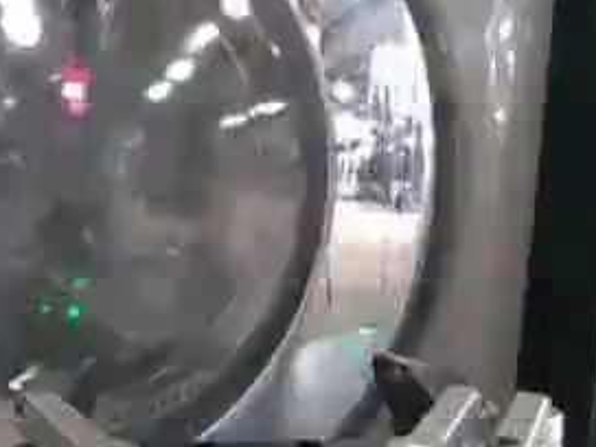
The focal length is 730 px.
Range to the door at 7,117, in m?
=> 0.519 meters
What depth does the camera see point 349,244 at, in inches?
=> 18.9 inches
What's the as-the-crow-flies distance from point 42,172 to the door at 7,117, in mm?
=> 48 millimeters
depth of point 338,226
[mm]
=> 480 millimeters
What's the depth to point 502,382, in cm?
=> 53.7 centimeters
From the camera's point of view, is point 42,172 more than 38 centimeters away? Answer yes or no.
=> yes
